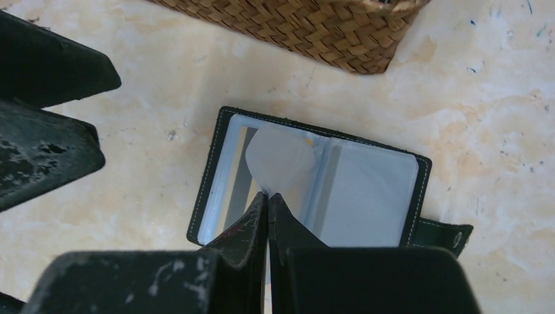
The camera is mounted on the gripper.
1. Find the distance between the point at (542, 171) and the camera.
I'd say 18.7 cm.
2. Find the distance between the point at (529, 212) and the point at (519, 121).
roughly 6.2 cm
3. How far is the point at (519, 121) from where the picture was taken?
About 19.1 cm from the camera.
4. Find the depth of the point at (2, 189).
It's 6.2 cm away.
